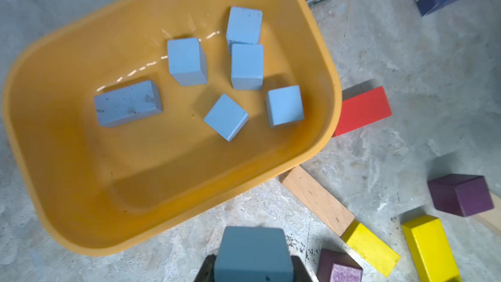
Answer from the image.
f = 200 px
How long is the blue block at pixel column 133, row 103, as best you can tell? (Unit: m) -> Maybe 0.063 m.
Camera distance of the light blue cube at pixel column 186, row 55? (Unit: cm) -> Roughly 18.7 cm.
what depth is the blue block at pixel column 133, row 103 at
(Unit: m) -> The depth is 0.200 m.
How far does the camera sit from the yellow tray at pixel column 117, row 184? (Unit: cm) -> Close to 21.2 cm.
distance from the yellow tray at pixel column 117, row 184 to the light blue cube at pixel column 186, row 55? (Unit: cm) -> Looks like 14.4 cm.
